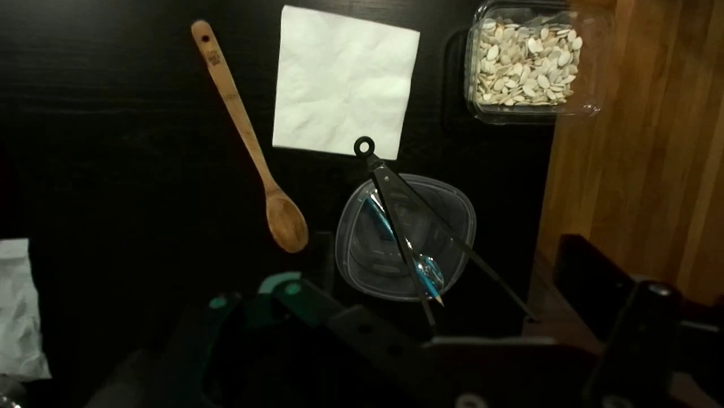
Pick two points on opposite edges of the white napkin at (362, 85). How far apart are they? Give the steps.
True size ≈ 16.8 cm
Opposite edges: (277, 75), (409, 92)
Size in pixels = √((409 - 277)² + (92 - 75)²) = 133 px
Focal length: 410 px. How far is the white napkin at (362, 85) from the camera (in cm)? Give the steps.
Depth = focal length · true size / size in pixels = 410 · 16.8 / 133 = 51.8 cm
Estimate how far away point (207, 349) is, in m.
0.09
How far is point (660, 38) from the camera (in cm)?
138.5
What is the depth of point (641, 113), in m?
1.44
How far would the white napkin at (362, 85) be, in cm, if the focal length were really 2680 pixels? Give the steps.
Depth = focal length · true size / size in pixels = 2680 · 16.8 / 133 = 338.5 cm
